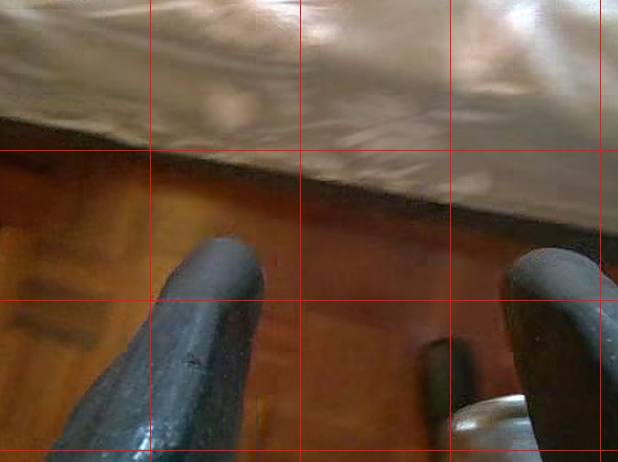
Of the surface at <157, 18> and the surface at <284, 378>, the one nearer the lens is the surface at <157, 18>.
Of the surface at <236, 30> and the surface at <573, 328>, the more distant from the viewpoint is the surface at <236, 30>.
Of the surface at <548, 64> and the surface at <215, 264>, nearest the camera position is the surface at <215, 264>.
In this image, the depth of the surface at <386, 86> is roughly 31 cm.
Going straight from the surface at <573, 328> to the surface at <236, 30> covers 29 cm.
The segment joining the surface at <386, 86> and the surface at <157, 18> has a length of 14 cm.
